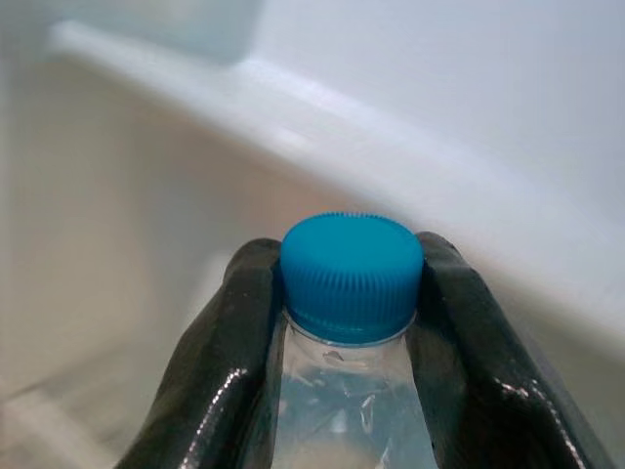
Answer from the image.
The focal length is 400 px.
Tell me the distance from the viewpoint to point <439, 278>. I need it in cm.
about 7.1 cm

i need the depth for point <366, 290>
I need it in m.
about 0.072 m

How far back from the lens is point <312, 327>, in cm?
about 7.7 cm

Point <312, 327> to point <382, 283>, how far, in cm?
about 1.7 cm

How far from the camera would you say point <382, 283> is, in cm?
about 7.2 cm

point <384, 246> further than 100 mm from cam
no

